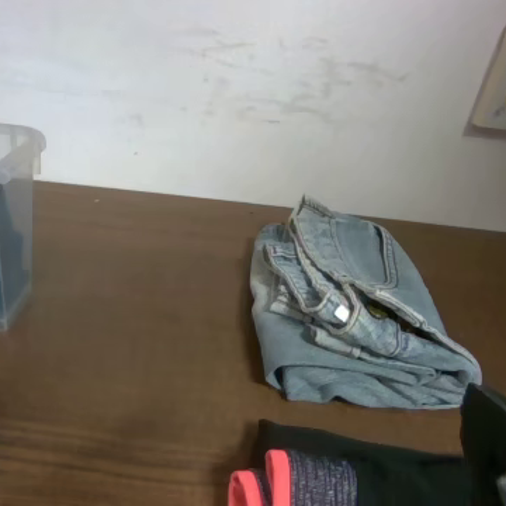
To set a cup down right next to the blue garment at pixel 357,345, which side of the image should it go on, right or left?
right
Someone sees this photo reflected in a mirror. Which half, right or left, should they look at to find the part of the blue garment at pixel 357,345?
left
